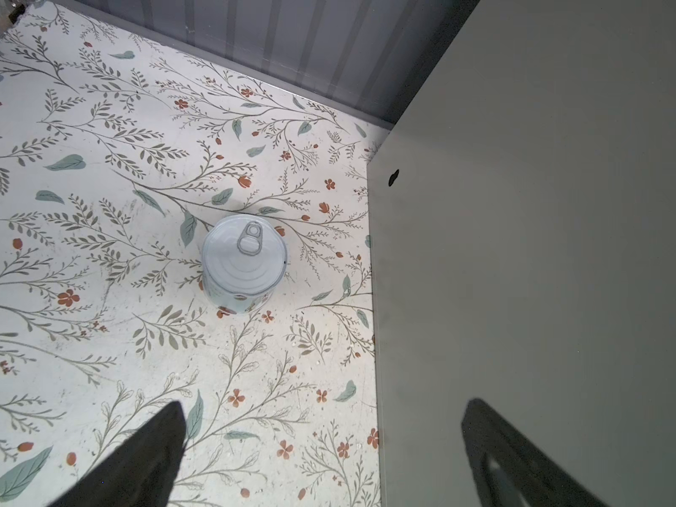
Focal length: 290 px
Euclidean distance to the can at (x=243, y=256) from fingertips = 0.18 m.
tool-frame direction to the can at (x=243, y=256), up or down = Down.
